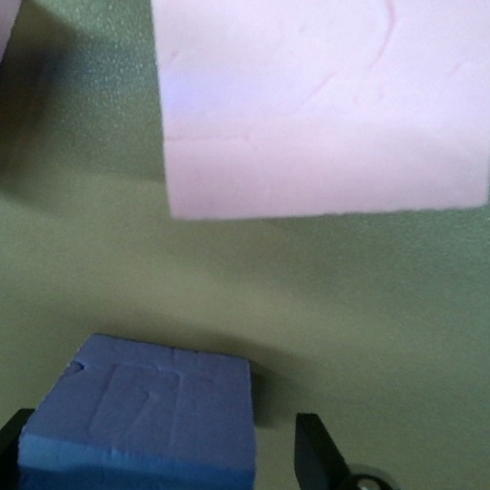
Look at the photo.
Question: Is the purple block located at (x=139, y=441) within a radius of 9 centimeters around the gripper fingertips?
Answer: Yes

